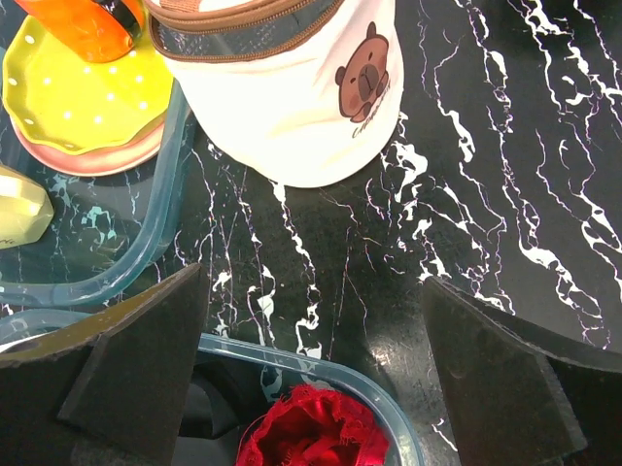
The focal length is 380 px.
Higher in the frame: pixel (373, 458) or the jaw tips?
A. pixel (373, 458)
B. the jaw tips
B.
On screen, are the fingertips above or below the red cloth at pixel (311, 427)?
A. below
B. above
B.
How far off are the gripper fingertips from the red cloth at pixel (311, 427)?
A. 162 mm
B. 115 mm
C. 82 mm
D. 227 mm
A.
